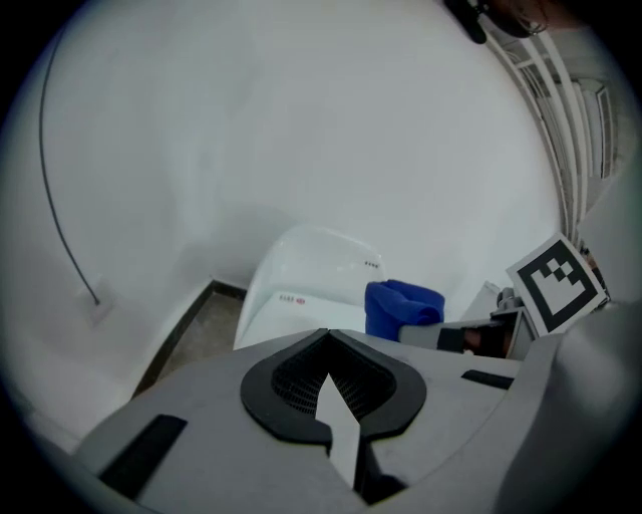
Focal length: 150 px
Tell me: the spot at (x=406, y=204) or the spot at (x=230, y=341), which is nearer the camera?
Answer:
The spot at (x=230, y=341).
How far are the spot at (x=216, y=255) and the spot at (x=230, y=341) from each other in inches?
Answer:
17.9 inches.
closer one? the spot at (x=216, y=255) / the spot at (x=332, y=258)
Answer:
The spot at (x=332, y=258).
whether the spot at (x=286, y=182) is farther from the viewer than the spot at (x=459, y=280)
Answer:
No.
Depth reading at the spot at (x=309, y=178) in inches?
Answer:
24.5 inches.
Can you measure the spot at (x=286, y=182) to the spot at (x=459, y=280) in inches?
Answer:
55.6 inches.
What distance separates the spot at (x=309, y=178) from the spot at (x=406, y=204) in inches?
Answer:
19.9 inches.
